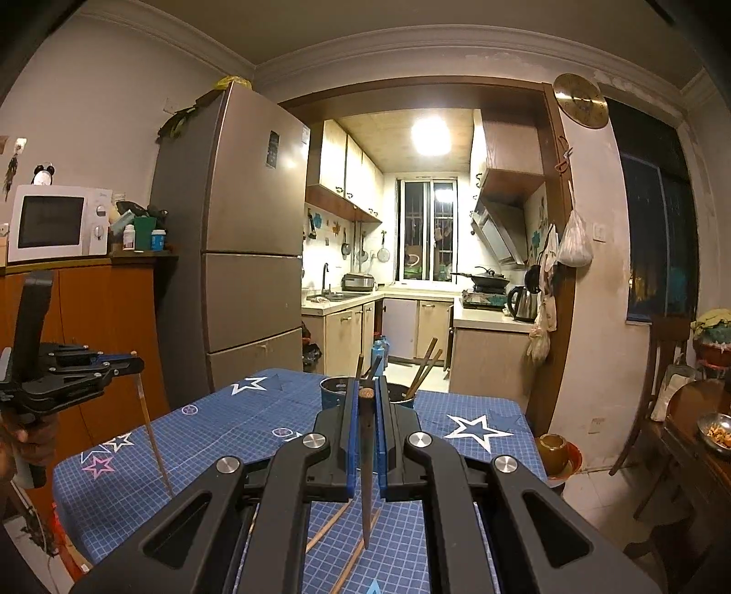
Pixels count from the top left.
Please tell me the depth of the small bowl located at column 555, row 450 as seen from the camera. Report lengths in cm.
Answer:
I'd estimate 91.4 centimetres.
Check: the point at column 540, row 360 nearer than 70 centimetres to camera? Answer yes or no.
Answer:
No
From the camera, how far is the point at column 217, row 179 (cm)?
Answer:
The camera is 80.2 centimetres from the point at column 217, row 179.
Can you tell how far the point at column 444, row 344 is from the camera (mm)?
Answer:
About 2944 millimetres from the camera.
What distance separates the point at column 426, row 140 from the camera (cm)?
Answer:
229.8 centimetres or so.
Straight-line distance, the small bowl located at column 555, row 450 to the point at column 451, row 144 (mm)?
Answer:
2663 millimetres
